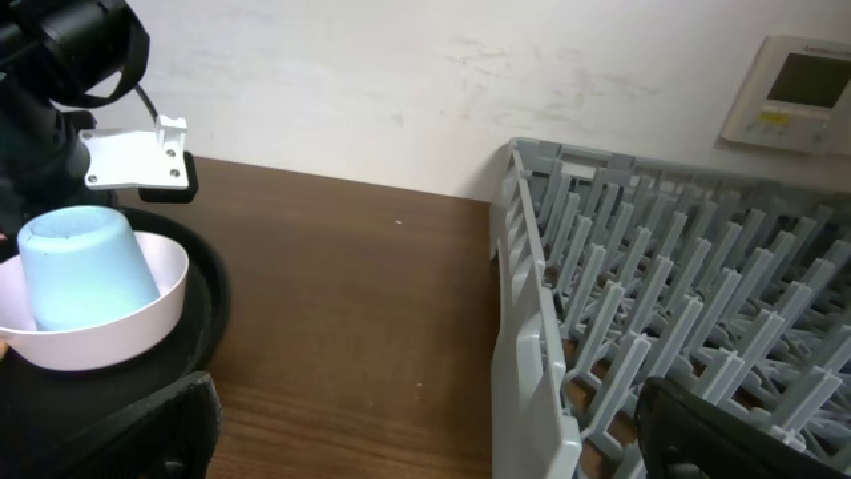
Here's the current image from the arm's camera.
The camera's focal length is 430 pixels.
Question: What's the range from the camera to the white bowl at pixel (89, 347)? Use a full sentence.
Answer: The scene depth at the white bowl at pixel (89, 347) is 263 mm.

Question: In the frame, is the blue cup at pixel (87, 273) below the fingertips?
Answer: No.

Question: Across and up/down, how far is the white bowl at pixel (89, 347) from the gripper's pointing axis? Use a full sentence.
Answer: The alignment correction needed for the white bowl at pixel (89, 347) in the end effector's frame is 205 mm left and 100 mm down.

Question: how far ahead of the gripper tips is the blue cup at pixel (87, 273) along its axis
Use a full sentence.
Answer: The fingertips would draw level with the blue cup at pixel (87, 273) after a forward move of 153 mm.

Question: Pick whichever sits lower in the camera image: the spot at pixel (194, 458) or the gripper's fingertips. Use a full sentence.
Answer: In the camera image, the spot at pixel (194, 458) appears lower than the gripper's fingertips.

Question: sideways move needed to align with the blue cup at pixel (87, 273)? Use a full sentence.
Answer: The TCP must translate sideways to align with the blue cup at pixel (87, 273), by 203 mm left.

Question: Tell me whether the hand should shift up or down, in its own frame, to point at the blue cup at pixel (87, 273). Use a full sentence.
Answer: For pointing at the blue cup at pixel (87, 273), the required vertical shift in the gripper's frame is down.

